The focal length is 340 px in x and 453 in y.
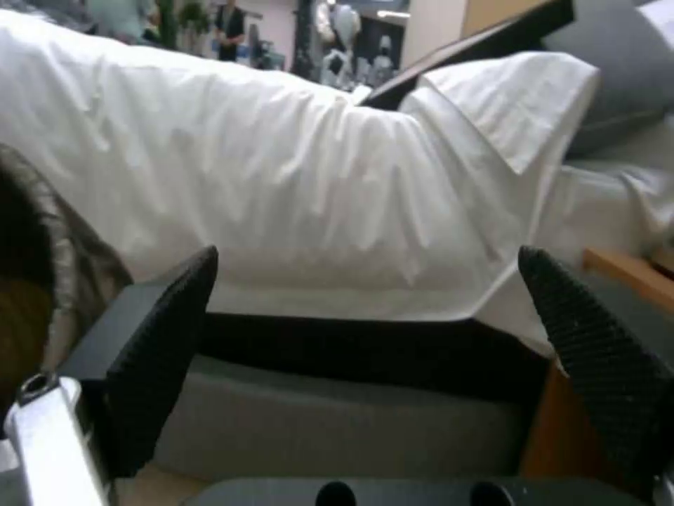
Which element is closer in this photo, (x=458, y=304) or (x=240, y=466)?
(x=458, y=304)

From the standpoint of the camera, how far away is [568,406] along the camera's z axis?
595 millimetres

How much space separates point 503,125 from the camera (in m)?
0.43

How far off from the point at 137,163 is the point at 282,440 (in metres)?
0.43

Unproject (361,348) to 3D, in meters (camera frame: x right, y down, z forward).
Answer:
(0.039, 0.129, 0.608)

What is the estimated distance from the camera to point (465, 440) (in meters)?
0.69

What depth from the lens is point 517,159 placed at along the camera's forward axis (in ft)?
1.39

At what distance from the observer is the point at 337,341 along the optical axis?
59.9 cm

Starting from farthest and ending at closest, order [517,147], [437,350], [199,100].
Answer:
[437,350] → [199,100] → [517,147]

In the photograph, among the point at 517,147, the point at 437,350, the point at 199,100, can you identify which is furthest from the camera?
the point at 437,350

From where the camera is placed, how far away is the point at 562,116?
15.44 inches

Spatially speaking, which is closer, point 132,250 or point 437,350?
point 132,250

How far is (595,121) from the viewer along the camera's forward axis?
54.2cm

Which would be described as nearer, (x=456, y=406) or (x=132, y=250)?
(x=132, y=250)

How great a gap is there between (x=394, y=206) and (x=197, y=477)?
527mm

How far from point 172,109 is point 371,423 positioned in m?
0.52

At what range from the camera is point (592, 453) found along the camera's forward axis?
60.1 centimetres

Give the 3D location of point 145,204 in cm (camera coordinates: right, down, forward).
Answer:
(-28.2, -5.2, 49.3)

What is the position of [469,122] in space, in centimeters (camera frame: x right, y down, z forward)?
(17.7, -13.2, 46.5)

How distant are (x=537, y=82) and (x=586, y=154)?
0.818 feet

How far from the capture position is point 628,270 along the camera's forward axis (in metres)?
0.47

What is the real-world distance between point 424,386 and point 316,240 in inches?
13.01

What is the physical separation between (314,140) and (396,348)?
1.022 feet
